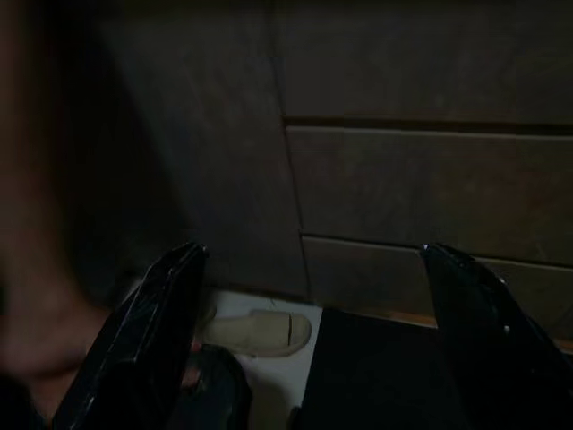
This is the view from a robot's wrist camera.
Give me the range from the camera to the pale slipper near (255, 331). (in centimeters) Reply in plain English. Its depth is about 79.5 cm.
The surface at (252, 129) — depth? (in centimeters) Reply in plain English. Looks like 47.2 cm.
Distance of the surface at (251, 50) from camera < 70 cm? yes
